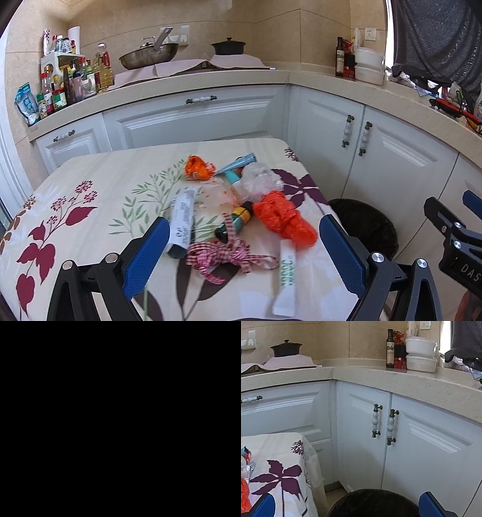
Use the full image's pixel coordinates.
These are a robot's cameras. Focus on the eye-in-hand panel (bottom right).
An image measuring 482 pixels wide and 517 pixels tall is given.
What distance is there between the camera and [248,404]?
650 mm

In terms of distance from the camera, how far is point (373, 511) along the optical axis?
1.686 feet

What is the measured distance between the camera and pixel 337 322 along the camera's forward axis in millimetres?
970

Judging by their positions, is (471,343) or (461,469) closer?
(461,469)

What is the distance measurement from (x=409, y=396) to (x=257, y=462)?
0.402 meters

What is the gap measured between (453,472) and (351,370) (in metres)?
0.507

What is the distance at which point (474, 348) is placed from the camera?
773mm

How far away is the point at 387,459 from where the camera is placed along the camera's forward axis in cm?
60.2

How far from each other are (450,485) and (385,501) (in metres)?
0.220

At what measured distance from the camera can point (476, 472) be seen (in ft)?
1.048

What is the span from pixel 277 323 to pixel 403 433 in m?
1.184

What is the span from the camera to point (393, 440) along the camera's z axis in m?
0.551

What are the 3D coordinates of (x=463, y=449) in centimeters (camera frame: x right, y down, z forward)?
(23.7, 6.1, 34.9)

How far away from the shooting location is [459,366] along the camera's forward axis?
0.814 metres

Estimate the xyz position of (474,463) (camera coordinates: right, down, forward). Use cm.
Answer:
(25.7, 8.8, 32.5)

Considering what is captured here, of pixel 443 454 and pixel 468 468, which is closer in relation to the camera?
pixel 468 468

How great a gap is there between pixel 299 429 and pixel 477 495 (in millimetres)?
783

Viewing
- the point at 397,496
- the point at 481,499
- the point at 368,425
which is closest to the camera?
the point at 481,499

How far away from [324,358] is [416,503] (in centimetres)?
110.8

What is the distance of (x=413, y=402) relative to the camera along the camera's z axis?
469mm

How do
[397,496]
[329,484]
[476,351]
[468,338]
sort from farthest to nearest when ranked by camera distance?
1. [329,484]
2. [468,338]
3. [476,351]
4. [397,496]

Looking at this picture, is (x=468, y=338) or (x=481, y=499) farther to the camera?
(x=468, y=338)

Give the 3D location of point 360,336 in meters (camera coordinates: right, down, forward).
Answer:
(0.002, -0.476, 0.923)
